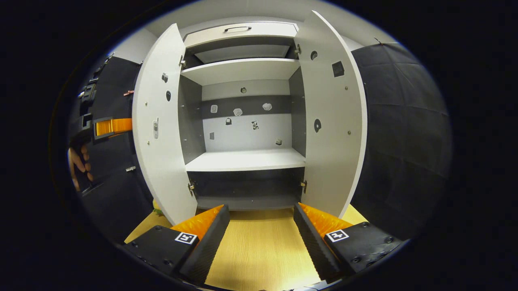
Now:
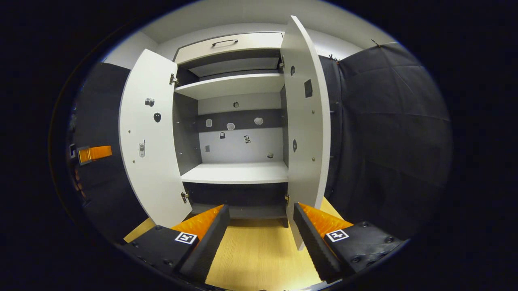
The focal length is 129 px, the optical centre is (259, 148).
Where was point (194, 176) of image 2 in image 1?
[200, 165]
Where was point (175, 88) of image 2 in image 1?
[182, 70]
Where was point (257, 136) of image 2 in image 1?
[266, 122]
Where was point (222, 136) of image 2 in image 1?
[228, 122]
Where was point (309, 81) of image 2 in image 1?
[339, 62]
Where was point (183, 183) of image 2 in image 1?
[188, 173]
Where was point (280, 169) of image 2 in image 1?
[292, 154]
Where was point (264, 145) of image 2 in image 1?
[273, 131]
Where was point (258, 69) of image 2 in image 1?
[266, 57]
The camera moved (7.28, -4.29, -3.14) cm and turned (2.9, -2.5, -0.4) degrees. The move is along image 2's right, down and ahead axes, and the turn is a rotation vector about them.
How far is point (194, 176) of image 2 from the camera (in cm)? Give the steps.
Match in image 1: (200, 165)
Lens distortion: too large to triangulate
Estimated depth ≈ 49.0 cm
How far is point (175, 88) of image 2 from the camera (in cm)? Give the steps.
Match in image 1: (182, 70)
Lens distortion: too large to triangulate
Estimated depth ≈ 42.4 cm
